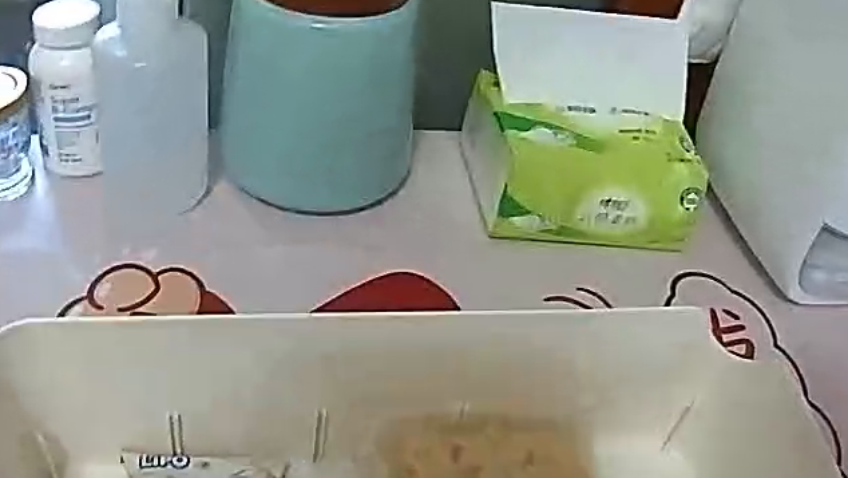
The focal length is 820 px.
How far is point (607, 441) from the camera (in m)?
0.366
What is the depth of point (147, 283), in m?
0.424
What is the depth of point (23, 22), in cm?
46.5
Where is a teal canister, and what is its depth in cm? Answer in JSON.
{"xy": [328, 12], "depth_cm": 38.0}
